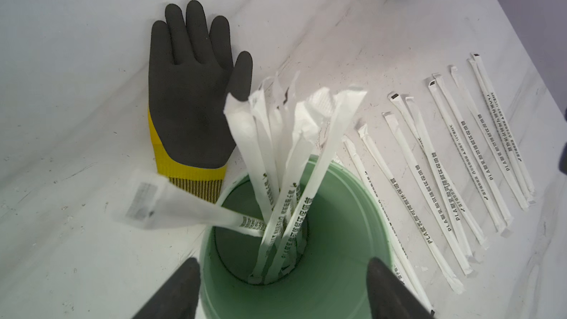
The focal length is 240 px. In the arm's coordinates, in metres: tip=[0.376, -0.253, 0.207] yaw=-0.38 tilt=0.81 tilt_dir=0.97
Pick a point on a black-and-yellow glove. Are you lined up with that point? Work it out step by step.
Black-and-yellow glove: pixel (195, 76)
Going straight down, the gripper lands at: (249, 237)
Offset right in the picture ≈ -0.069 m
Offset up in the picture ≈ 0.163 m
Picture right, in the arm's axes = (cos(yaw), sin(yaw)) = (cos(-0.38), sin(-0.38)) = (0.929, -0.371)
Picture up, in the arm's axes = (-sin(yaw), cos(yaw)) = (0.371, 0.929)
Move = offset right × picture right + offset up × picture up = -0.069 × (0.929, -0.371) + 0.163 × (0.371, 0.929) = (-0.004, 0.177) m
Target = tip + move = (0.376, -0.253) + (-0.004, 0.177) = (0.372, -0.076) m
Length of the move = √((-0.004)² + 0.177²) = 0.177 m
Lined up (within 0.02 m)? 0.177 ≥ 0.02, so no
